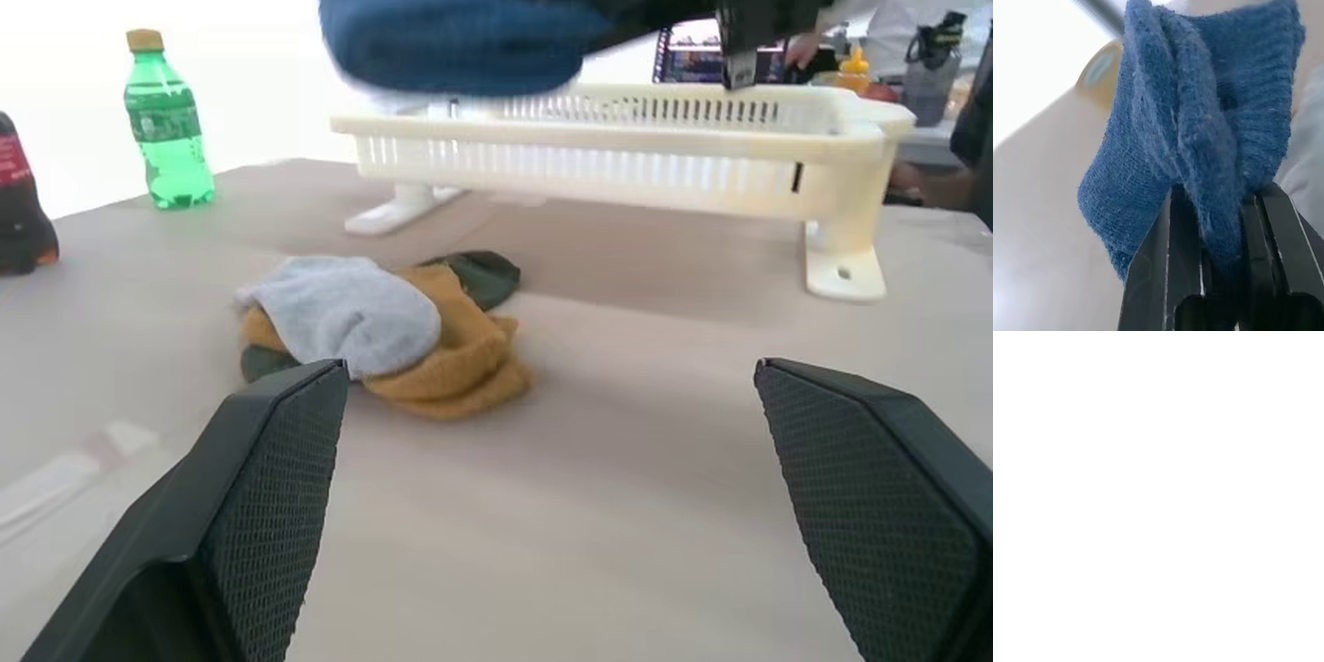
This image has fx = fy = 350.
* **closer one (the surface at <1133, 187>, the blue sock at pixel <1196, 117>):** the blue sock at pixel <1196, 117>
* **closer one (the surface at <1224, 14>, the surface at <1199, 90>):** the surface at <1199, 90>
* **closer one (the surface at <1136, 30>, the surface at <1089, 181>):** the surface at <1136, 30>
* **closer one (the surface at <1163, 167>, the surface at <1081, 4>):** the surface at <1163, 167>
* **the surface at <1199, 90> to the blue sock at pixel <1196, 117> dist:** 0.9 cm
